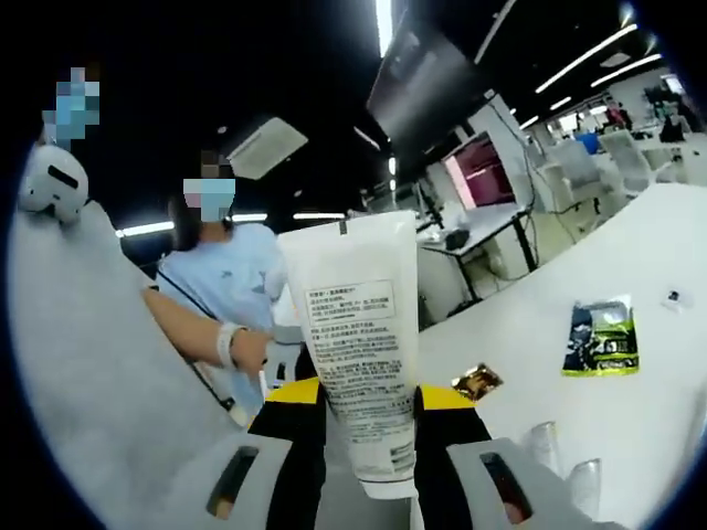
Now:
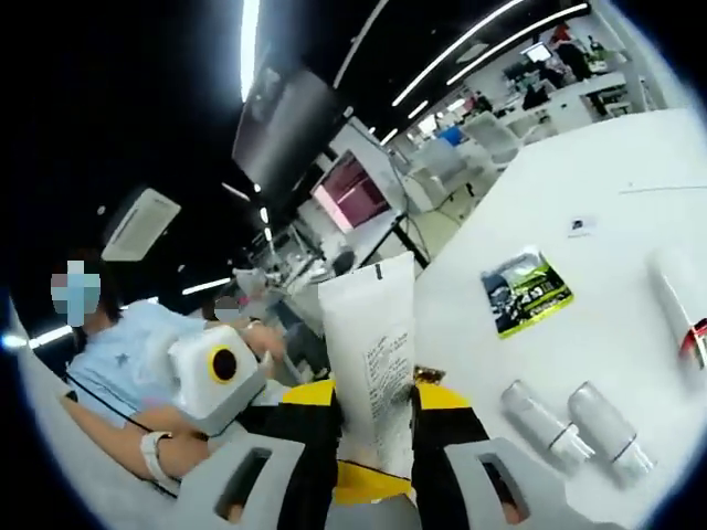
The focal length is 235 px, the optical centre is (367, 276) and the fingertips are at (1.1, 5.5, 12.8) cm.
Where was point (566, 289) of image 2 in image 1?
[635, 358]
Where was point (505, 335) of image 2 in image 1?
[567, 373]
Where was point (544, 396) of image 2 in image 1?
[562, 449]
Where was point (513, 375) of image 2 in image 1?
[554, 416]
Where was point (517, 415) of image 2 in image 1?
[536, 453]
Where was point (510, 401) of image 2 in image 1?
[539, 438]
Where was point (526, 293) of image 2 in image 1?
[603, 342]
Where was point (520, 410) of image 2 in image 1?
[541, 450]
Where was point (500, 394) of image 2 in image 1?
[533, 427]
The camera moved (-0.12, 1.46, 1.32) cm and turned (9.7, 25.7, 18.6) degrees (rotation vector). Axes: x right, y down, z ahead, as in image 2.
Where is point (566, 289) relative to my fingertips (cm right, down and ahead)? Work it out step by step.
In image 1: (635, 358)
Lens distortion: too large to triangulate
Depth ≈ 22.3 cm
Right of the camera ≈ 25.7 cm
Down from the camera ≈ 1.8 cm
Offset = (right, down, depth) - fingertips = (25.7, 1.8, 22.3) - (1.1, 5.5, 12.8) = (24.6, -3.7, 9.5) cm
Between the fingers? no
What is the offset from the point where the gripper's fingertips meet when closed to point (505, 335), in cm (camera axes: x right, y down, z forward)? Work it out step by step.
In image 1: (567, 373)
Lens distortion: too large to triangulate
Depth ≈ 25.9 cm
Right of the camera ≈ 17.8 cm
Down from the camera ≈ 7.6 cm
Offset = (right, down, depth) - fingertips = (17.8, 7.6, 25.9) - (1.1, 5.5, 12.8) = (16.7, 2.1, 13.1) cm
Between the fingers? no
